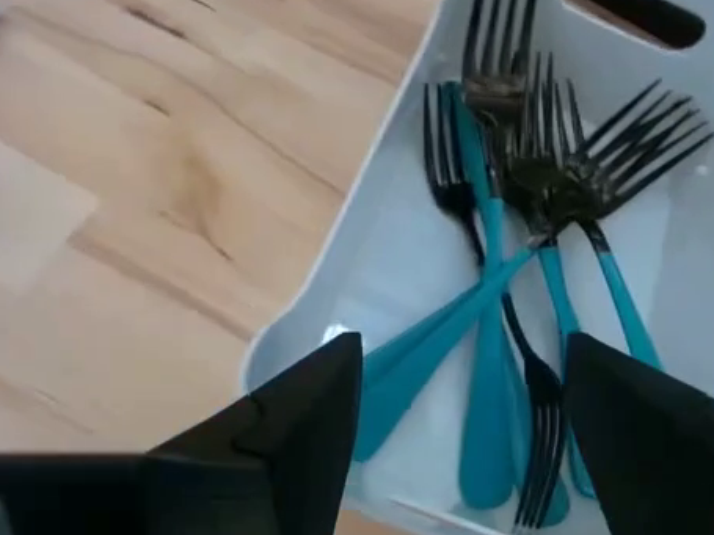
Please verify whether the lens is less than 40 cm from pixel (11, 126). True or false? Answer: True.
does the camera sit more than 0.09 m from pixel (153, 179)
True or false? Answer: True.
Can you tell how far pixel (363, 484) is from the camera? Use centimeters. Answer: 17.7 cm.
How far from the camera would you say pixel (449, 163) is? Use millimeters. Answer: 208 mm.
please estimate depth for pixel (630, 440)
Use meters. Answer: 0.075 m.
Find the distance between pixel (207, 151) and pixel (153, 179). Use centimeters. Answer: 2.4 cm.
